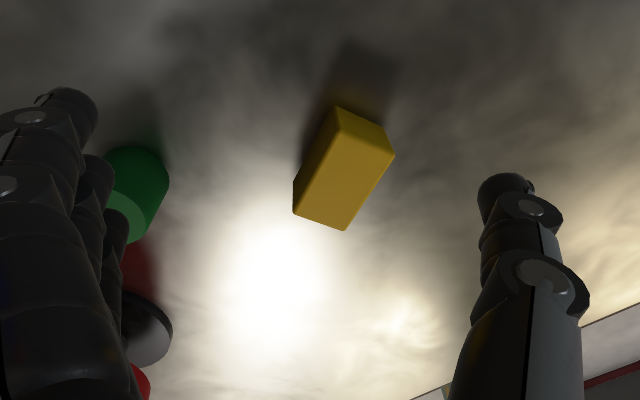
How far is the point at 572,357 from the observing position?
73 mm

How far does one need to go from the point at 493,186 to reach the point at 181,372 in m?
0.293

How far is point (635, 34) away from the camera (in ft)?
0.547

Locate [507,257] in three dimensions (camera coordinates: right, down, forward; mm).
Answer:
(48, 15, 95)

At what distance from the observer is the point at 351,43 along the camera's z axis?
0.163 meters

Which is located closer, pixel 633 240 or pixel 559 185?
pixel 559 185

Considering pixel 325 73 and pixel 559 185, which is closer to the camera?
pixel 325 73

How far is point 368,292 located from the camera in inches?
10.27

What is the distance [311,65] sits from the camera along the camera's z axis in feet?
0.551

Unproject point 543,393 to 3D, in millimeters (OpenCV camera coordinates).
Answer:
(39, 34, 64)

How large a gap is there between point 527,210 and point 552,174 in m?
0.118

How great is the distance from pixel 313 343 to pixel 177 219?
0.496 feet

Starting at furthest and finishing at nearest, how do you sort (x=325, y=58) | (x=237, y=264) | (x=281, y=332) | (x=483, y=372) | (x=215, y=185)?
(x=281, y=332)
(x=237, y=264)
(x=215, y=185)
(x=325, y=58)
(x=483, y=372)

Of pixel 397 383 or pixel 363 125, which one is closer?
pixel 363 125

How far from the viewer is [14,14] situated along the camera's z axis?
15.1cm

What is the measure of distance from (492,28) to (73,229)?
174 millimetres

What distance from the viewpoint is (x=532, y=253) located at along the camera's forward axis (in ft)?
0.318

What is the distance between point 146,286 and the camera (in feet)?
0.810

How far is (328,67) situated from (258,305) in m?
0.173

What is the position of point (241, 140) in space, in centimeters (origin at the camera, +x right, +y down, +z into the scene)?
(-4.0, -3.0, 18.8)

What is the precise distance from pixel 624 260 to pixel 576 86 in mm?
149

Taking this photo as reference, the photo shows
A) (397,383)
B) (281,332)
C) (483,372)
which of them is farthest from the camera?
(397,383)

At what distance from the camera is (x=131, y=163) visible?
177 mm
